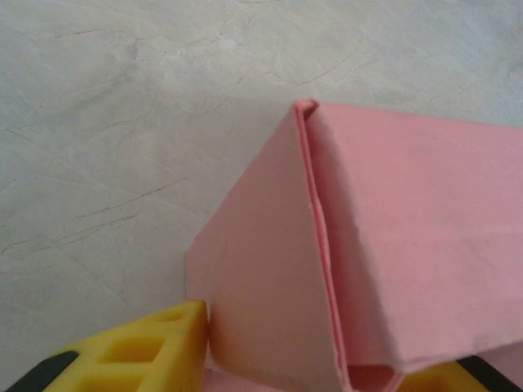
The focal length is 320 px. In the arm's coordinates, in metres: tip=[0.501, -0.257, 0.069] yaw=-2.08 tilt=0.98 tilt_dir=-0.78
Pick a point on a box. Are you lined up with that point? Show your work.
Box: at (409, 245)
Spot straight below the gripper: (259, 318)
Error right in the picture ≈ 0.004 m
Error up in the picture ≈ 0.005 m
Picture right, in the arm's axes = (cos(yaw), sin(yaw)) = (cos(-2.08), sin(-2.08)) = (-0.487, -0.873)
Picture up, in the arm's axes = (-sin(yaw), cos(yaw)) = (0.873, -0.487)
Move = error right × picture right + error up × picture up = 0.004 × (-0.487, -0.873) + 0.005 × (0.873, -0.487) = (0.002, -0.006) m
Target = tip + move = (0.501, -0.257) + (0.002, -0.006) = (0.503, -0.263) m
Distance to move = √(0.002² + (-0.006)²) = 0.006 m
Lined up (within 0.02 m)? 0.006 < 0.02, so yes
